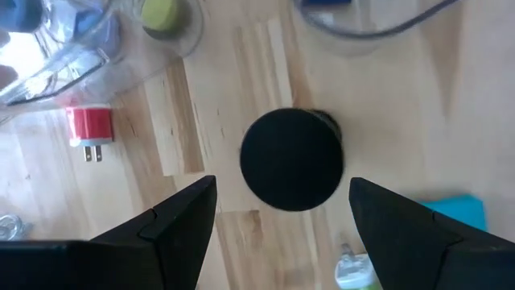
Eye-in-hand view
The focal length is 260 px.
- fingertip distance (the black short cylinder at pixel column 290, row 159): 1.4 centimetres
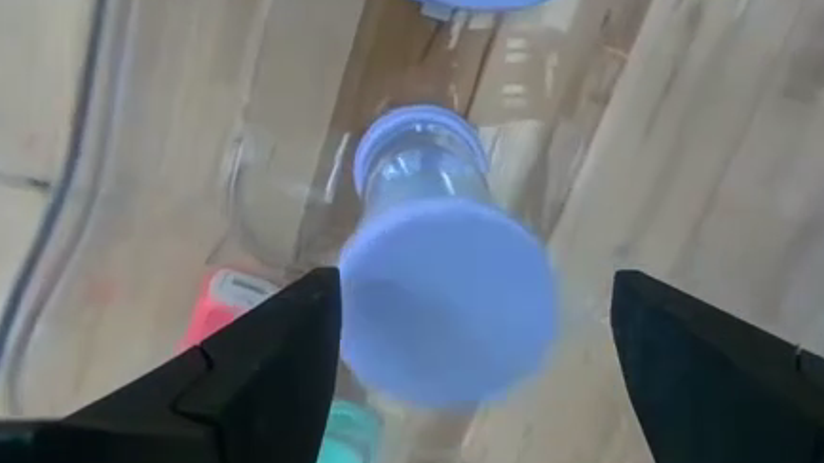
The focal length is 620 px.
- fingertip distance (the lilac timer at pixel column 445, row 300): 0.9 centimetres
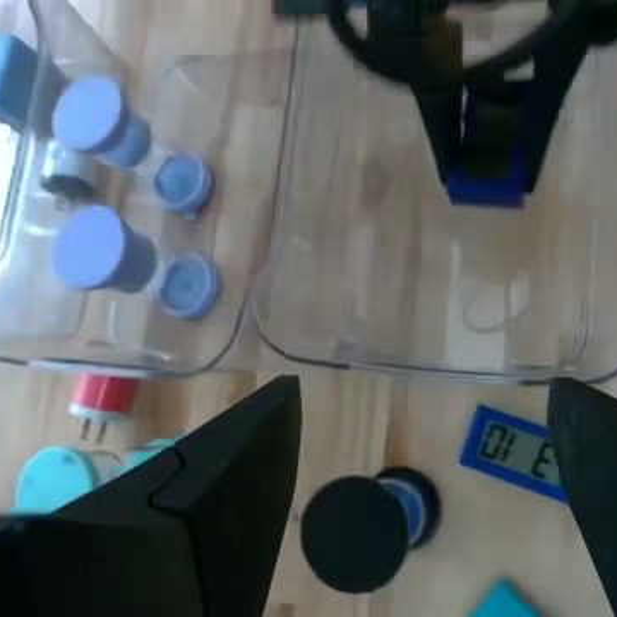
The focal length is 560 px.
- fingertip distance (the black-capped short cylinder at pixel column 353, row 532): 13.9 centimetres
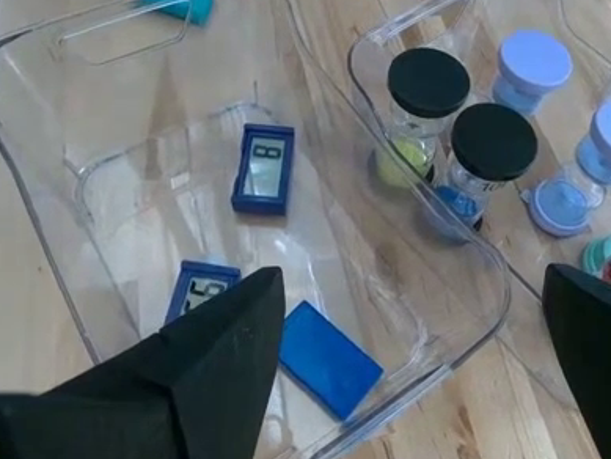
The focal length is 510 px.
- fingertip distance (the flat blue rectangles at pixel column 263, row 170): 25.0 centimetres
